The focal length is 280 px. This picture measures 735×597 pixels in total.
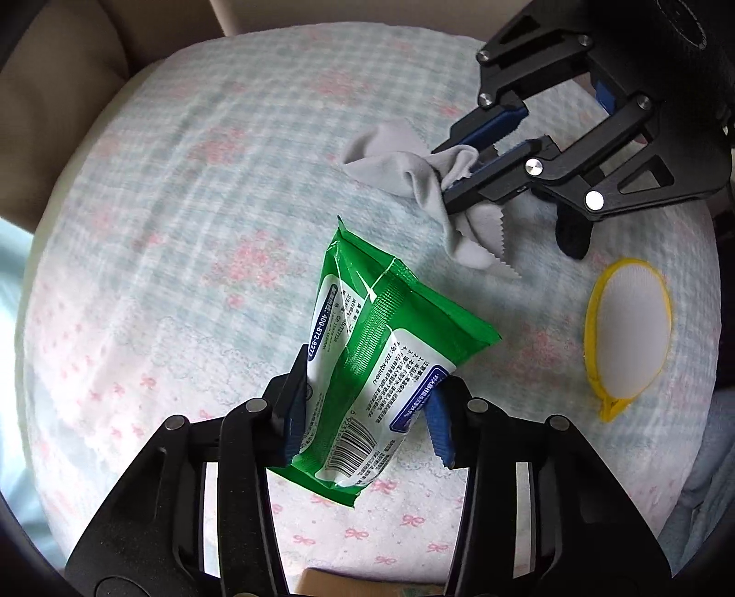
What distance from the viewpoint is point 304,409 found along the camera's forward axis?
0.090 metres

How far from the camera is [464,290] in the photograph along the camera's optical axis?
17.3 cm

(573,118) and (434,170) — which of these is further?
(573,118)

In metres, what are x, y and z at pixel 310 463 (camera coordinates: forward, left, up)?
(0.100, 0.024, -0.076)

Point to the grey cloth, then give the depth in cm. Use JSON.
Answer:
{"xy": [414, 170], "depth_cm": 14.9}

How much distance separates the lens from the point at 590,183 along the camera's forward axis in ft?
0.308

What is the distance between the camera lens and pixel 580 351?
0.164 m

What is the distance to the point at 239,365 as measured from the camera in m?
0.164

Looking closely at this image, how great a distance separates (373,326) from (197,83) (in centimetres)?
34.6

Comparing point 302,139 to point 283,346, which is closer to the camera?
point 283,346

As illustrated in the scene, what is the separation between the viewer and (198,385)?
0.526ft

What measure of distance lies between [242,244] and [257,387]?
0.316ft

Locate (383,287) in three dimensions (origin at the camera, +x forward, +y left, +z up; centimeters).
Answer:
(9.6, -0.5, -0.1)

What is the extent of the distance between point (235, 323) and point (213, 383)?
0.045 metres

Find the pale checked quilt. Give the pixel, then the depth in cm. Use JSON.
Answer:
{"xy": [193, 230], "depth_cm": 18.3}

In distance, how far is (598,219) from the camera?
0.095m

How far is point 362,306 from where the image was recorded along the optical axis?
98 mm

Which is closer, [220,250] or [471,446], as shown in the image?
[471,446]

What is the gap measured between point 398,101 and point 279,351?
218 mm
